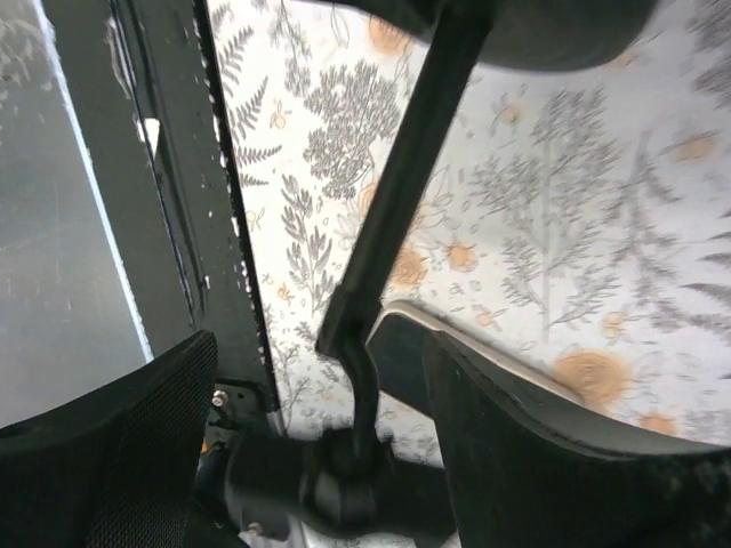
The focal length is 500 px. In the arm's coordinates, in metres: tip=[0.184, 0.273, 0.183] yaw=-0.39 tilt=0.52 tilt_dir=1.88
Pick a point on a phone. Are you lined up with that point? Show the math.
Phone: at (409, 324)
Spot straight below the gripper: (360, 282)
Gap right in the picture ≈ -0.003 m
Gap up in the picture ≈ -0.100 m
Picture right, in the arm's axes = (cos(yaw), sin(yaw)) = (cos(-0.39), sin(-0.39)) = (0.925, -0.380)
Picture up, in the arm's axes = (-sin(yaw), cos(yaw)) = (0.380, 0.925)
Move = gap right × picture right + gap up × picture up = -0.003 × (0.925, -0.380) + (-0.100) × (0.380, 0.925) = (-0.041, -0.091) m
Goal = tip + move = (0.184, 0.273) + (-0.041, -0.091) = (0.143, 0.182) m
Distance to move = √((-0.041)² + (-0.091)²) = 0.100 m
Lined up (within 0.02 m)? 0.100 ≥ 0.02, so no
